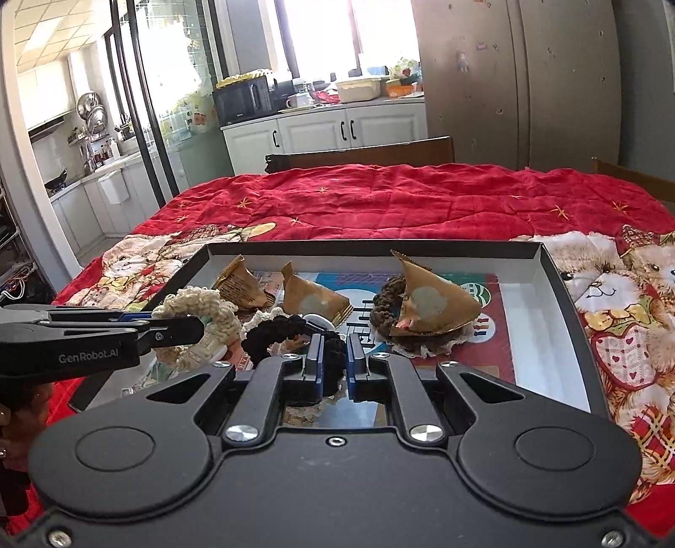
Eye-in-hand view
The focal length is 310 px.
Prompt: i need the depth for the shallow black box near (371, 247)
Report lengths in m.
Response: 0.263 metres

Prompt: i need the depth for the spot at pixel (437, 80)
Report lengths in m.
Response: 1.056 metres

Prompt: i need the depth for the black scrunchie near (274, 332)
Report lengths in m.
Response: 0.135 metres

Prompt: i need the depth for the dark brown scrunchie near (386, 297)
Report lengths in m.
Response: 0.222 metres

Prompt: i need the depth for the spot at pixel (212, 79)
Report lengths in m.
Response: 1.903 metres

